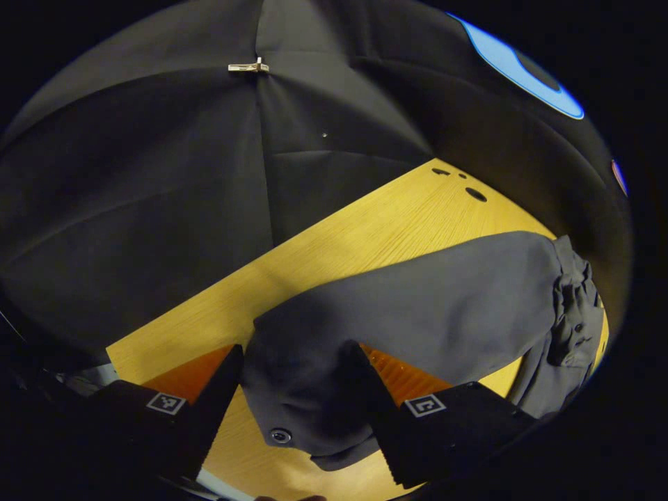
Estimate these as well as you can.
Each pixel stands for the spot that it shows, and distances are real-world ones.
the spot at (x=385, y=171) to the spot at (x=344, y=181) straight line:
12.8 cm.
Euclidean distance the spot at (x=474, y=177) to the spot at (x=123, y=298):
109.3 cm.
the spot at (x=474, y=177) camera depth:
50.2 cm.
